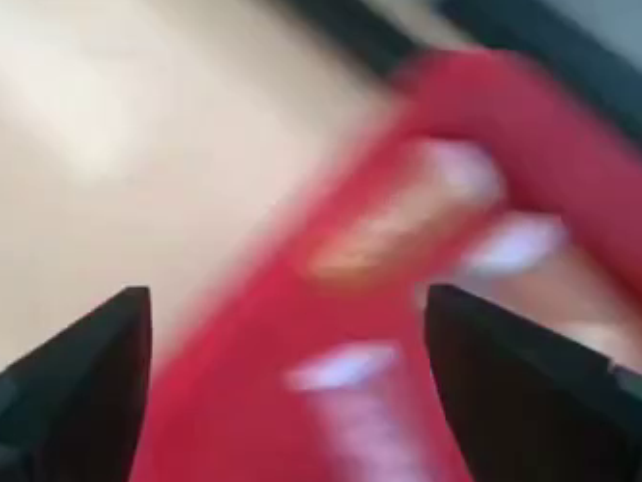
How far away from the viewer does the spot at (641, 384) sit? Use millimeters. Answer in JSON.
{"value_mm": 76}

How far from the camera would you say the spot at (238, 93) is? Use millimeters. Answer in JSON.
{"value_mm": 233}

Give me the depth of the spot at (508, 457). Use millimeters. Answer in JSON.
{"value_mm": 87}

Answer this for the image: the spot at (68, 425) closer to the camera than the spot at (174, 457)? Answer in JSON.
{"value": true}

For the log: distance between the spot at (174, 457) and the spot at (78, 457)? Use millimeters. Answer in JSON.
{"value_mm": 153}

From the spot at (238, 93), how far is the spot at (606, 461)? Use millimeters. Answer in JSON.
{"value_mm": 192}

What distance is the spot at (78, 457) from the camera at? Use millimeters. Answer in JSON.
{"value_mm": 68}

